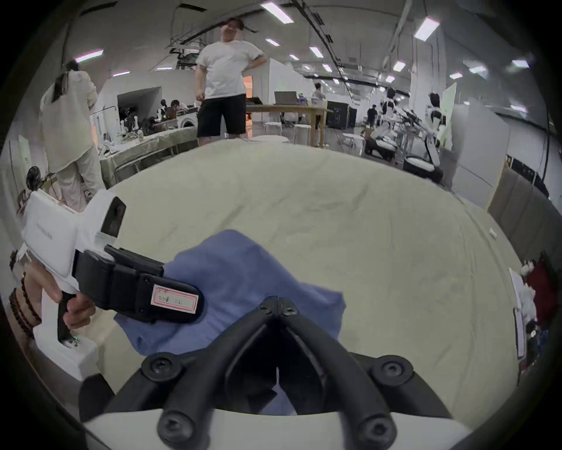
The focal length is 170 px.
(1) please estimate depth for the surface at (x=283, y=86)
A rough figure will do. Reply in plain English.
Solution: Close to 5.4 meters.
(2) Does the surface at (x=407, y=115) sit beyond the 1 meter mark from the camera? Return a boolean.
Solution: True
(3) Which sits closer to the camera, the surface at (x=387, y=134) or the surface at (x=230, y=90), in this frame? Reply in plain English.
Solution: That's the surface at (x=230, y=90).
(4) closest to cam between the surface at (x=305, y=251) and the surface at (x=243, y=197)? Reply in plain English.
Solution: Should be the surface at (x=305, y=251).
